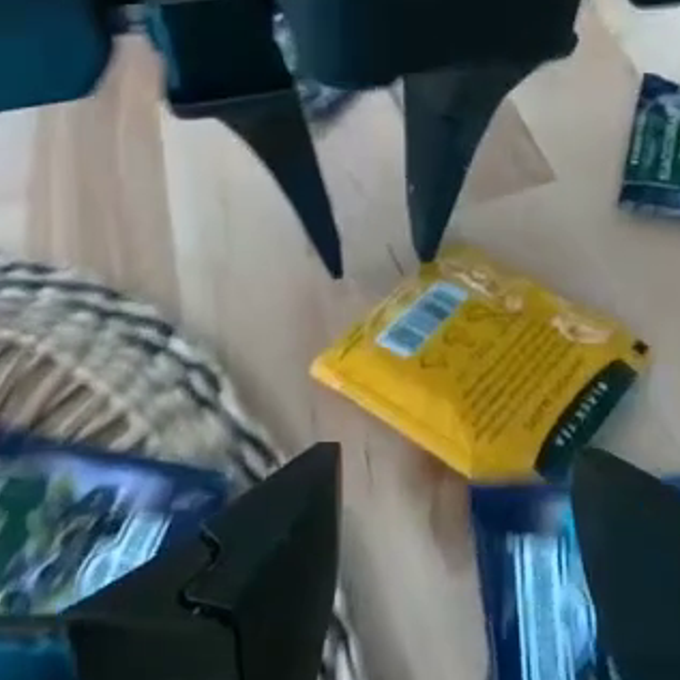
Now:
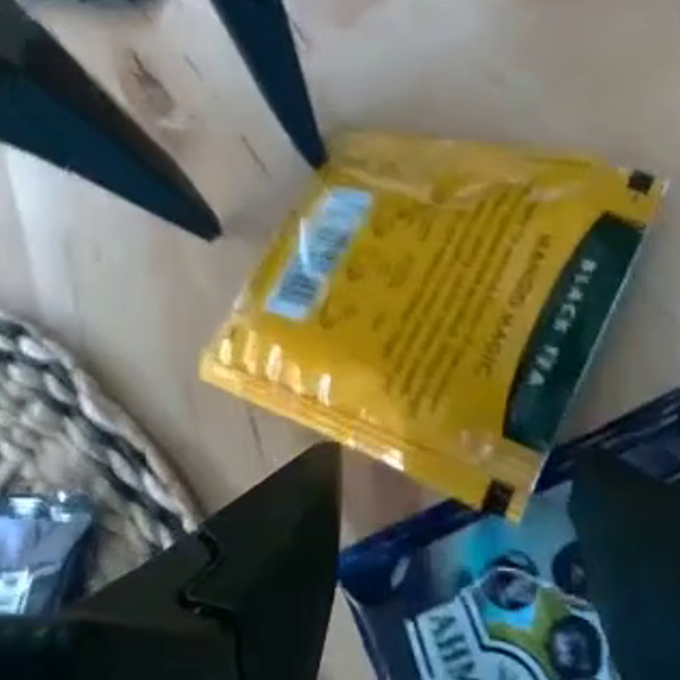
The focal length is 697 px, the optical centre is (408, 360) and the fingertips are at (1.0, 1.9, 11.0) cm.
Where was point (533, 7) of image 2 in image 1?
[618, 229]
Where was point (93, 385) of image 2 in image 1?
[236, 392]
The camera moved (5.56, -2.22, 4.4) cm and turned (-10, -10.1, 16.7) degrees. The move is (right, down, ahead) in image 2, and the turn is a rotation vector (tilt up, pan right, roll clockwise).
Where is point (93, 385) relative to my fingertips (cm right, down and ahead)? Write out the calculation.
Same point in image 1: (236, 392)
Lens distortion: small
Corrected for the turn = (236, 392) rotated by (10, 10.1, -16.7) degrees = (359, 302)
Shift in x = 359 − 93 = 266 px
Pixels from centre = 359 − 408 = -49 px
Depth = (focal length × move right − pixels from centre × move ahead) / shift = (697 × 5.56 − (-49) × 4.4) / 266 = (3875.32 − (-215.6)) / 266 = 4090.92 / 266 = 15.4 cm
Right of the camera = (x − centre x) × depth / focal length = (93 − 408) × 15.4 / 697 = -7.0 cm
Down from the camera = (y − centre y) × depth / focal length = (385 − 360) × 15.4 / 697 = 0.6 cm
Offset = (right, down, depth) − fingertips = (-7.0, 0.6, 15.4) − (1.0, 1.9, 11.0) = (-8.0, -1.3, 4.4) cm
Between the fingers? no
